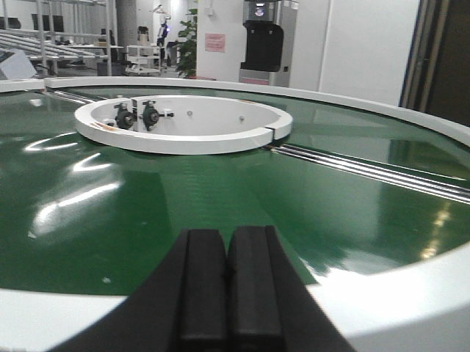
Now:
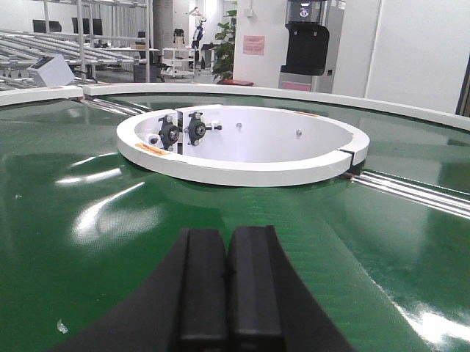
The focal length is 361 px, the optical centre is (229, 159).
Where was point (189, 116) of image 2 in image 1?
[143, 104]
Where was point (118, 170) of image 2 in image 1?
[75, 144]
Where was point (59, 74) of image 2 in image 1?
[20, 69]
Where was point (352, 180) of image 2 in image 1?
[273, 150]
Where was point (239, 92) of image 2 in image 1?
[193, 84]
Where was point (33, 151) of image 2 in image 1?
out of view
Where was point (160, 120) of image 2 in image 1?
[116, 107]
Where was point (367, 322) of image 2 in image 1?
hidden
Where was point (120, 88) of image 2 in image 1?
[79, 81]
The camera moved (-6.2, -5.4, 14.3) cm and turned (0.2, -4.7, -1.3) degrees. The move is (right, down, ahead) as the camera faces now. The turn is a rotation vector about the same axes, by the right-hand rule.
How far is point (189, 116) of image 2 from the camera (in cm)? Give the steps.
Same point in image 1: (143, 104)
Lens distortion: small
Corrected for the turn = (143, 104) rotated by (-0.2, 4.7, 1.3) degrees = (175, 105)
Shift in x = 175 − 189 = -14 px
Pixels from centre = 175 − 229 = -54 px
Depth = (focal length × move right − pixels from centre × move ahead) ÷ shift = (361 × (-6.2) − (-54) × 14.3) ÷ (-14) = (-2238.2 − (-772.2)) ÷ (-14) = -1466 ÷ (-14) = 104.7 cm
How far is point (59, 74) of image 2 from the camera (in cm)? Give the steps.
Same point in image 1: (20, 69)
Lens distortion: small
Corrected for the turn = (20, 69) rotated by (-0.2, 4.7, 1.3) degrees = (60, 70)
Shift in y = 70 − 74 = -4 px, too small to triangulate
Depth ≈ 165.0 cm
